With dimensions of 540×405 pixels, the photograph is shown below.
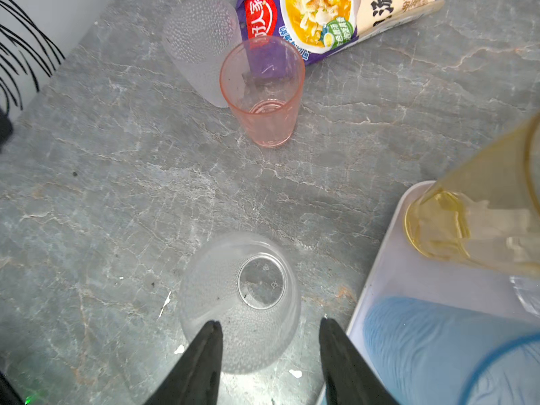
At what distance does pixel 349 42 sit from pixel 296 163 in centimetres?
14.6

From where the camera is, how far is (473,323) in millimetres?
105

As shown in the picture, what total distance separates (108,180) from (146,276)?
123 millimetres

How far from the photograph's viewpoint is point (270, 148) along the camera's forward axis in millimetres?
262

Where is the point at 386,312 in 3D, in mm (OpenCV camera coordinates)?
(91, 80, 178)

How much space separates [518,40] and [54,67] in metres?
0.650

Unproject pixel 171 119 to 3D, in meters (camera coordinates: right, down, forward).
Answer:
(-0.124, -0.098, 0.285)

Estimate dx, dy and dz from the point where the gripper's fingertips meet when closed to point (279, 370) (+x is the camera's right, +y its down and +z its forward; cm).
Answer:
(1.0, 9.9, 12.0)

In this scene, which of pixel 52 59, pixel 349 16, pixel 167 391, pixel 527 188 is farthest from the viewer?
pixel 52 59

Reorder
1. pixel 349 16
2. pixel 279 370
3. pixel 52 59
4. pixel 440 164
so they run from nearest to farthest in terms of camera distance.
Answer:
1. pixel 279 370
2. pixel 440 164
3. pixel 349 16
4. pixel 52 59

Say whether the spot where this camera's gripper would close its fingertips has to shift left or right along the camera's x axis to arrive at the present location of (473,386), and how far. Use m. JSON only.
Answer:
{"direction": "right", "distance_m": 0.073}

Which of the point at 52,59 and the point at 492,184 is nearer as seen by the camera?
the point at 492,184

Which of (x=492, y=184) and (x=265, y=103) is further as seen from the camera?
(x=265, y=103)

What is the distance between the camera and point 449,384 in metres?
0.087

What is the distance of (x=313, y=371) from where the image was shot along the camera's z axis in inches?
8.35

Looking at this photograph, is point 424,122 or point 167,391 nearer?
point 167,391

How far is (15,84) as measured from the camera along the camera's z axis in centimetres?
34.7

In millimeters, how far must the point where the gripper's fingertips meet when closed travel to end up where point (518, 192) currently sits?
119

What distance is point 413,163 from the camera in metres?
0.240

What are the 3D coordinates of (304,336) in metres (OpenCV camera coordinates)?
(0.033, 0.121, 0.219)

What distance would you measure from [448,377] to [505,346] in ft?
0.075

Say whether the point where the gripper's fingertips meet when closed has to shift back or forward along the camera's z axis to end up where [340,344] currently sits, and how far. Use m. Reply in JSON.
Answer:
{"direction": "back", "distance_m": 0.018}

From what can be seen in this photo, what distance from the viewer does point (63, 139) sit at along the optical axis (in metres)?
0.298

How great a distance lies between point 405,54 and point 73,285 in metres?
0.456

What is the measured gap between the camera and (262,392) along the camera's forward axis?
0.700ft

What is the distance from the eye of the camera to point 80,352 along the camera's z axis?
0.240 m

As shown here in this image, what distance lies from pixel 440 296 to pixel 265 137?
216 millimetres
